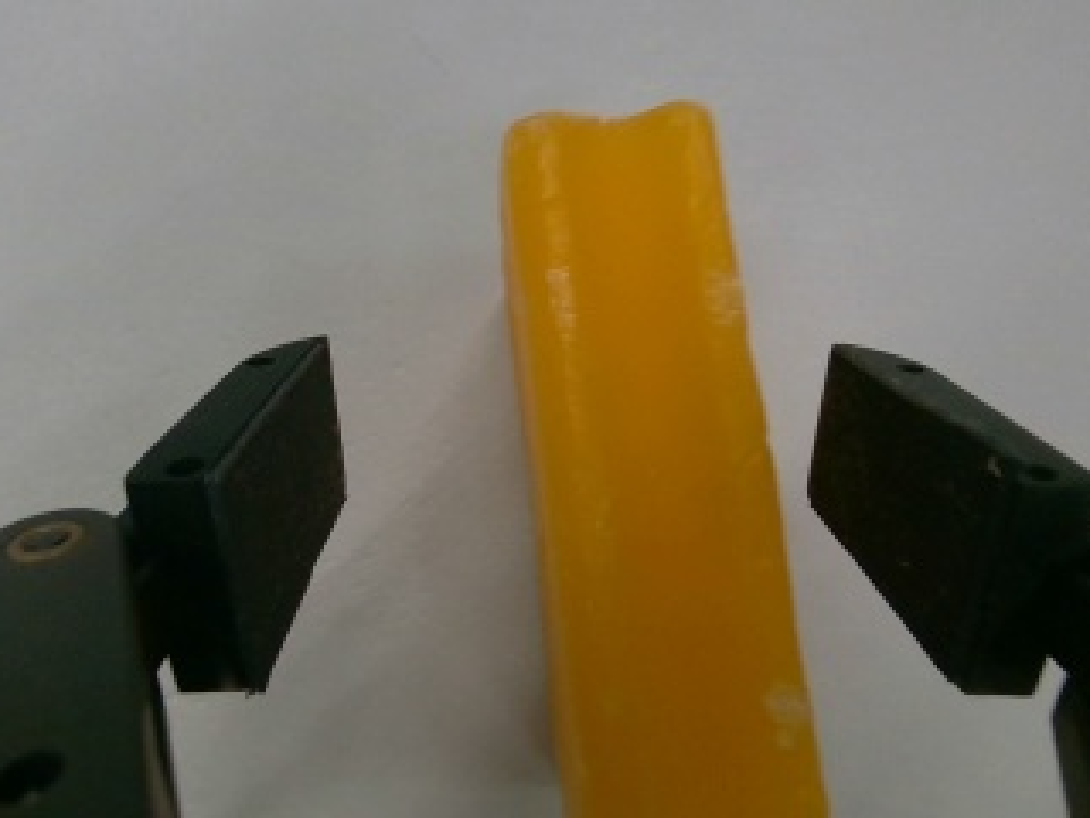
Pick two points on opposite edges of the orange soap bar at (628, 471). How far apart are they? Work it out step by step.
True size ≈ 3.1 cm
Edges: (536, 486), (768, 450)
Size in pixels = sqrt((768 - 536)^2 + (486 - 450)^2) = 235 px
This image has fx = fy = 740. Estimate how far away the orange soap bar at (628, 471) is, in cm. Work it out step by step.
Distance from the camera = focal length * true size / size in pixels = 740 * 3.1 / 235 = 9.8 cm
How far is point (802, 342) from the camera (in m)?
0.168
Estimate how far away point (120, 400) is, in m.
0.157
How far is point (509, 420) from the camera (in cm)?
16.1
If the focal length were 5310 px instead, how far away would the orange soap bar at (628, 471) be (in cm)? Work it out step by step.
Distance from the camera = focal length * true size / size in pixels = 5310 * 3.1 / 235 = 70.0 cm
